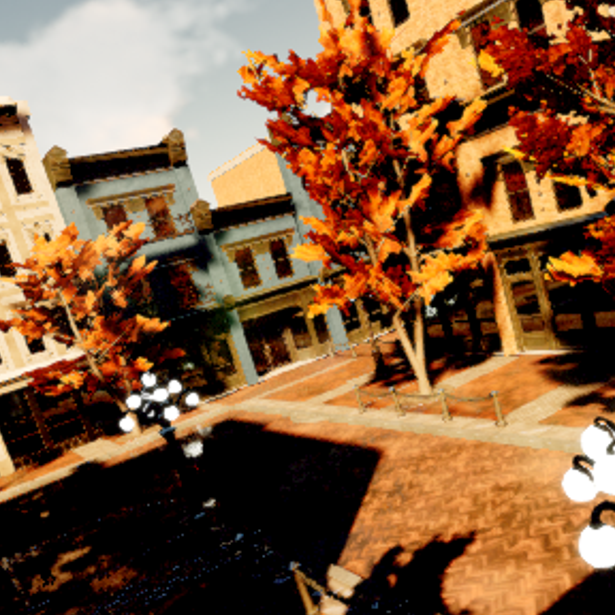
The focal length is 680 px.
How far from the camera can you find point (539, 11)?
18.6m

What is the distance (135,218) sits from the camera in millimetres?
30492

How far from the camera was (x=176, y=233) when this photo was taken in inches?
1173

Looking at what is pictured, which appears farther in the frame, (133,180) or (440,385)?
(133,180)

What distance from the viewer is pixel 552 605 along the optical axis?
321 inches

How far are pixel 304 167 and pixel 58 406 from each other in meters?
16.5

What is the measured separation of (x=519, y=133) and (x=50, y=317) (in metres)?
21.4

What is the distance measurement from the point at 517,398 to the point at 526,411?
1340 mm

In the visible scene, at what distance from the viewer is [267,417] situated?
24.6 m

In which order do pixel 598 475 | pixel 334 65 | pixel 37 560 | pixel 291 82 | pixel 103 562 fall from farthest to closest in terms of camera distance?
pixel 291 82, pixel 334 65, pixel 37 560, pixel 103 562, pixel 598 475

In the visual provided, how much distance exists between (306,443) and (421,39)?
1300 cm

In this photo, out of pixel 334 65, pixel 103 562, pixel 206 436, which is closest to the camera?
pixel 103 562

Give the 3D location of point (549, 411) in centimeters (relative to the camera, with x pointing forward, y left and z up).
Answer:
(1533, -572, -247)

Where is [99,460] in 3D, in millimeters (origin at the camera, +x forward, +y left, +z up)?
(25503, 7421, -5685)

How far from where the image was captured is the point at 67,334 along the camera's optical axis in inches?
1150

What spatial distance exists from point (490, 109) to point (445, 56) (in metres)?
2.45

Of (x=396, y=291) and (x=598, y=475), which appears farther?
(x=396, y=291)

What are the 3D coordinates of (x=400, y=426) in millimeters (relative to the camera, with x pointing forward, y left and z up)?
(17898, -2528, -3234)

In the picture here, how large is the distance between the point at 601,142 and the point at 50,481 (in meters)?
21.3

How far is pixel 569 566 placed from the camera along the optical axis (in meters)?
8.90

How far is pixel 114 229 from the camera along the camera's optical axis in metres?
27.1

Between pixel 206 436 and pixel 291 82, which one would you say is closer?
pixel 291 82

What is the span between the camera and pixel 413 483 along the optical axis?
13.9 meters
